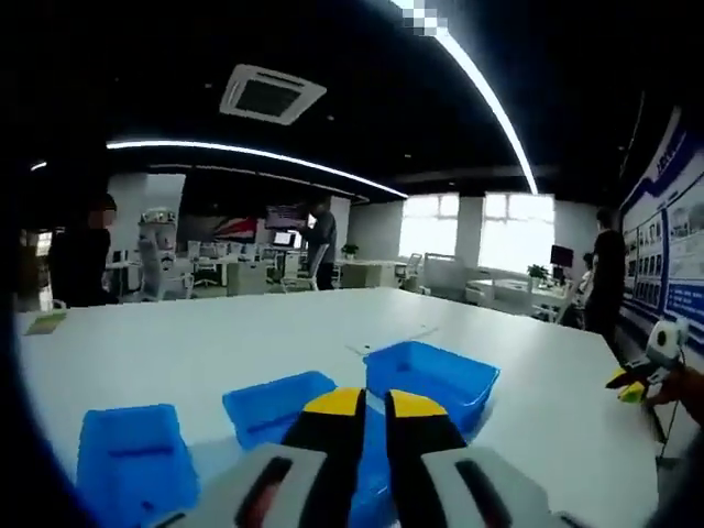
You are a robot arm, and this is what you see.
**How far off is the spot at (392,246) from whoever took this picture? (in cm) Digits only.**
551.8

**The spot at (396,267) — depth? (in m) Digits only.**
4.653

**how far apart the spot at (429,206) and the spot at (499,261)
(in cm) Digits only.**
203.5

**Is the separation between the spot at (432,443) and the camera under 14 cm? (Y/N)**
Y.

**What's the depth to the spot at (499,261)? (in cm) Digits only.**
414.4

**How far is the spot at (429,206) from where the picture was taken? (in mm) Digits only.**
5022

